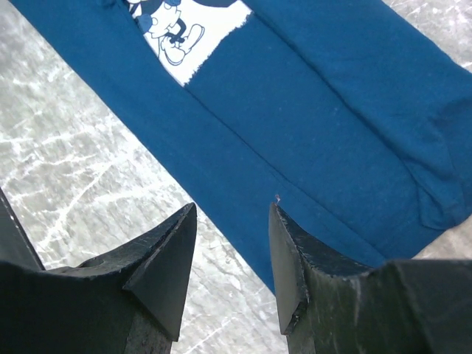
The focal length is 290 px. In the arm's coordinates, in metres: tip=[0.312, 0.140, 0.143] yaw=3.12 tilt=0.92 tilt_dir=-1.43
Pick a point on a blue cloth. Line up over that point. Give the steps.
Blue cloth: at (325, 106)
Where the gripper would land: (266, 199)
Error right in the picture ≈ 0.054 m
Error up in the picture ≈ 0.085 m
Picture right, in the arm's axes = (cos(yaw), sin(yaw)) = (cos(3.12), sin(3.12)) = (-1.000, 0.022)
Picture up, in the arm's axes = (-sin(yaw), cos(yaw)) = (-0.022, -1.000)
Move = error right * picture right + error up * picture up = 0.054 * (-1.000, 0.022) + 0.085 * (-0.022, -1.000) = (-0.056, -0.084) m
Goal = tip + move = (0.312, 0.140) + (-0.056, -0.084) = (0.256, 0.056) m
Length of the move = sqrt((-0.056)^2 + (-0.084)^2) = 0.101 m
Lined up already (within 0.02 m)? 0.101 >= 0.02, so no
